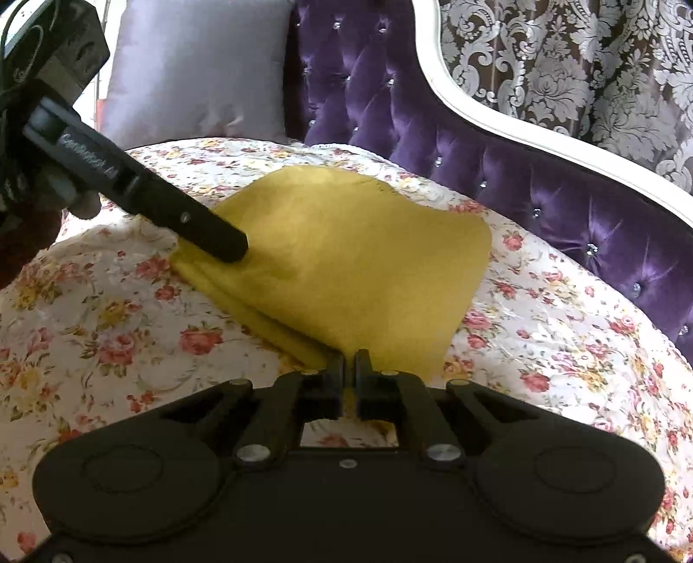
the depth at the spot at pixel 339,335, in cm?
=> 14.8
Work out how far the spot at pixel 163,207 is from the grey pillow at pixel 195,74. Measure in cm.
=> 47.7
How much extra depth does the purple tufted headboard at pixel 542,182 have over the spot at pixel 480,298, in cm?
=> 12.2
What distance is the grey pillow at pixel 195,74 from the camera at, in cm?
=> 42.6
Which sits further from the lens, the spot at pixel 163,207 or the spot at pixel 545,118?
=> spot at pixel 545,118
What's the depth to the spot at pixel 542,185, in cm?
=> 38.0
